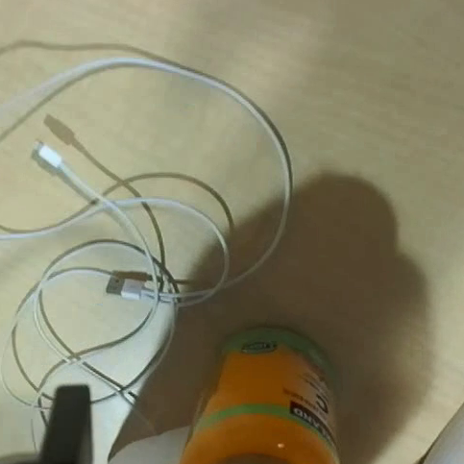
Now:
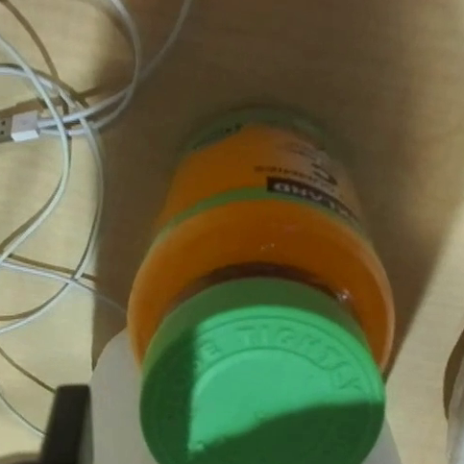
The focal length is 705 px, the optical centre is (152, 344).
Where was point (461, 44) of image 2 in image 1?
[425, 338]
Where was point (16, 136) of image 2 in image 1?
[124, 294]
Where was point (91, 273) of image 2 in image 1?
[135, 393]
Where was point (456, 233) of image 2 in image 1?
[389, 450]
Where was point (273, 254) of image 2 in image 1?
[284, 454]
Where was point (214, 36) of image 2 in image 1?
[275, 278]
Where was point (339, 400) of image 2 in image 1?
out of view
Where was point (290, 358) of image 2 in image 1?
out of view
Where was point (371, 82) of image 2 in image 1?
[364, 340]
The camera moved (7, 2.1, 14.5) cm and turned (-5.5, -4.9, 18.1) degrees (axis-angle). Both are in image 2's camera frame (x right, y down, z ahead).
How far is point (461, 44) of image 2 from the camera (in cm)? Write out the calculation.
In image 1: (425, 338)
Lens distortion: small
Without the rotation = (425, 338) rotated by (5.5, 4.9, -18.1) degrees = (472, 171)
Shift in y = 171 − 44 = 127 px
Pixels from centre = 171 − 344 = -173 px
Depth = (focal length × move down − pixels from centre × move ahead) ÷ shift = (705 × 2.1 − (-173) × 14.5) ÷ 127 = (1480.5 − (-2508.5)) ÷ 127 = 3989 ÷ 127 = 31.4 cm
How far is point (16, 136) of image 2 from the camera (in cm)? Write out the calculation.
In image 1: (124, 294)
Lens distortion: small
Without the rotation = (124, 294) rotated by (5.5, 4.9, -18.1) degrees = (158, 228)
Shift in x = 158 − 16 = 142 px
Pixels from centre = 158 − 152 = 6 px
Depth = (focal length × move right − pixels from centre × move ahead) ÷ shift = (705 × 7 − 6 × 14.5) ÷ 142 = (4935 − 87) ÷ 142 = 4848 ÷ 142 = 34.1 cm
